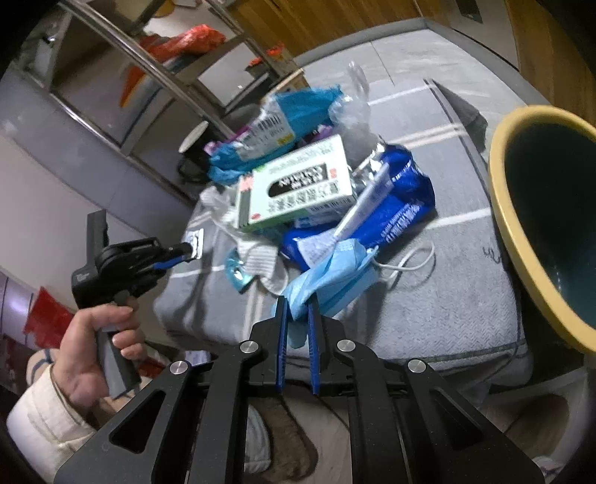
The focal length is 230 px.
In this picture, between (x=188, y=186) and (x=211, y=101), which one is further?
(x=211, y=101)

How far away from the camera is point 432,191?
0.170 metres

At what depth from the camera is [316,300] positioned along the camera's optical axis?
110mm

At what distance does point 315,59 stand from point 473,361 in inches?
72.14

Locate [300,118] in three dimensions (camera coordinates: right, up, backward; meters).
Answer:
(0.003, 0.143, -0.229)

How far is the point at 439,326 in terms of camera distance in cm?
14.2

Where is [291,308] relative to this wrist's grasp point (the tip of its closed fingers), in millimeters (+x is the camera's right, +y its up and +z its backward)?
(-4, 5, 16)

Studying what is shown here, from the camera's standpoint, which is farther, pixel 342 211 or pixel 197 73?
pixel 197 73

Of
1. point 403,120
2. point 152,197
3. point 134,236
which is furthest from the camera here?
point 152,197

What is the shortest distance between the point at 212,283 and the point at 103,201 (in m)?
0.557

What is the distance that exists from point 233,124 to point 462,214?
0.709 m

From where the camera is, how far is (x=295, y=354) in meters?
0.201

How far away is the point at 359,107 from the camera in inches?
8.21

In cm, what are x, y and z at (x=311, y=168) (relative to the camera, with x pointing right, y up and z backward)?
(1.2, 7.3, -20.7)

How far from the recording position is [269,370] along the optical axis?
0.071m

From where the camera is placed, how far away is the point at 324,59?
1.207 meters

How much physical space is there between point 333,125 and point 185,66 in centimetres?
47.7

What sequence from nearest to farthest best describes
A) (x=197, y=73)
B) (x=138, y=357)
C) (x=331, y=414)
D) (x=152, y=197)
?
(x=138, y=357)
(x=331, y=414)
(x=197, y=73)
(x=152, y=197)

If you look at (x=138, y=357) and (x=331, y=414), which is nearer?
(x=138, y=357)

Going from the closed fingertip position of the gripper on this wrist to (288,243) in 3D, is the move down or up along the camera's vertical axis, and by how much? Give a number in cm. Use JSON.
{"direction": "up", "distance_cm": 3.9}

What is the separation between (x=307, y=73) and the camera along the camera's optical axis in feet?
3.898

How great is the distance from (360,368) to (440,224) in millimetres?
164

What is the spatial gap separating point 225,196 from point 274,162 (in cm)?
7.6

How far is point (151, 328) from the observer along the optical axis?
58.4 centimetres

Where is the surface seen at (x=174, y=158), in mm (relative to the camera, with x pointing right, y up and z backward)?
(-469, 334, -733)

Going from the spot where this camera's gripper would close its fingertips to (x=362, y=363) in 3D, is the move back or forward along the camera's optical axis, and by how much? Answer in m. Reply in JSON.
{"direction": "back", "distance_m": 0.061}

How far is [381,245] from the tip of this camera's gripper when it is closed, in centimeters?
9.4
